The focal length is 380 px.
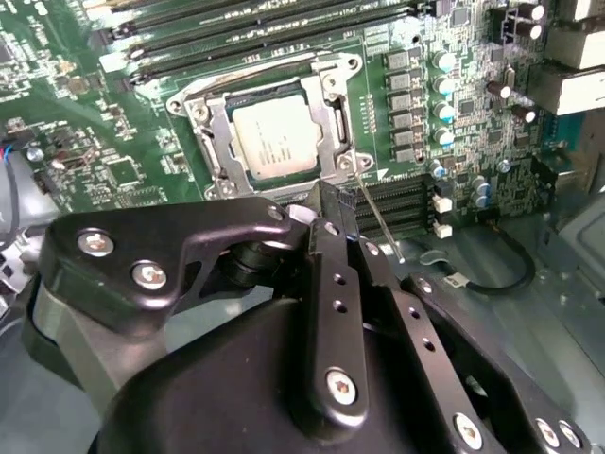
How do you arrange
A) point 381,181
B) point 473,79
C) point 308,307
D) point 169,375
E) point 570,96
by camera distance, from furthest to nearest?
point 381,181 → point 473,79 → point 570,96 → point 308,307 → point 169,375

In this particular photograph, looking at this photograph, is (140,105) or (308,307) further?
(140,105)

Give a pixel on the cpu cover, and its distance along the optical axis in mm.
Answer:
(336, 113), 197 mm

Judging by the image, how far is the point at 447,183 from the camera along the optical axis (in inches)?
8.40

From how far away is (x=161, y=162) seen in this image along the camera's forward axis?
0.215 meters

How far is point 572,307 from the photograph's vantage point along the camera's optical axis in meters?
0.185

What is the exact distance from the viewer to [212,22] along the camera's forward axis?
0.173 m

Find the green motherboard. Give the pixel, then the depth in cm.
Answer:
[57, 57], 18.1 cm

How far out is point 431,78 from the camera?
7.59 inches

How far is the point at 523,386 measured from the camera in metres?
0.089

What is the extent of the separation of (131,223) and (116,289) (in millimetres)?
20

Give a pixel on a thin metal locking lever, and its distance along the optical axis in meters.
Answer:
[377, 216], 0.232 meters

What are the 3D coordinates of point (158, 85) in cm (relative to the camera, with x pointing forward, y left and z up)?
(19.0, 7.3, 7.1)

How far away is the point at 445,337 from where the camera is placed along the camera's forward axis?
10.5cm

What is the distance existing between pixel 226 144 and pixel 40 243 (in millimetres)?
172

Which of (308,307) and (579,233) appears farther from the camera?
(579,233)

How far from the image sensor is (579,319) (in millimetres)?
180

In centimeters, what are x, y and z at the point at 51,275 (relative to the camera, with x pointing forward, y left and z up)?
(6.6, 4.4, -0.9)

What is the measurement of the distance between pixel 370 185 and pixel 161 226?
16.4 centimetres

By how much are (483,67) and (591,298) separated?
125 mm
